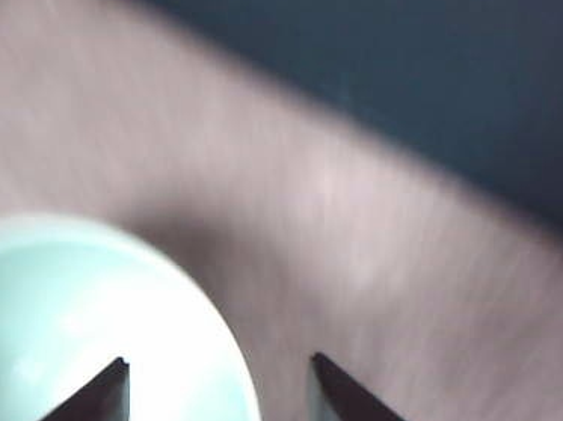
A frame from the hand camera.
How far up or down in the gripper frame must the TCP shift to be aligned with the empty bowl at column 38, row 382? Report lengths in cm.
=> 6.9 centimeters down
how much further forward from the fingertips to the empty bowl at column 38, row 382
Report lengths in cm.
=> 9.7 centimeters
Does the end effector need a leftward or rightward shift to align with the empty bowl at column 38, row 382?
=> left
